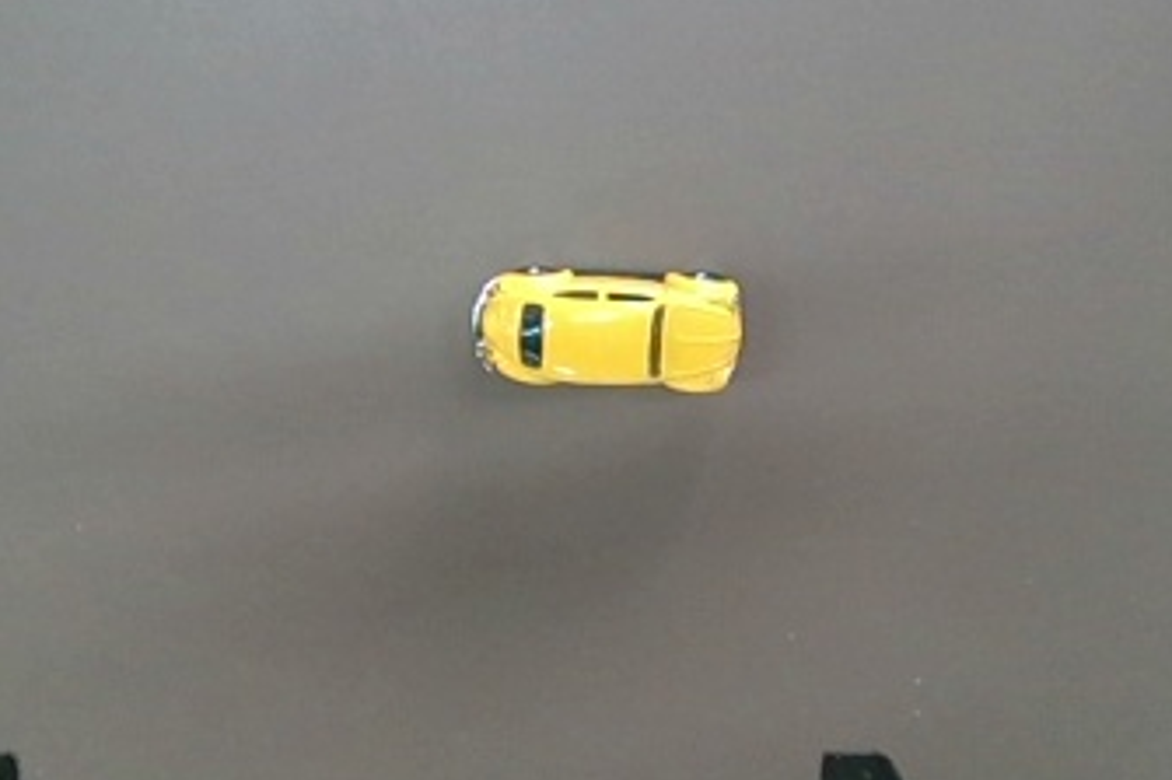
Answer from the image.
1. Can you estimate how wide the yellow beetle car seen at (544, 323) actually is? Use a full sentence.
The yellow beetle car seen at (544, 323) is approximately 44 millimeters in width.
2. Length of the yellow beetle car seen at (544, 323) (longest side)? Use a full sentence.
At its longest, the yellow beetle car seen at (544, 323) measures roughly 109 millimeters.
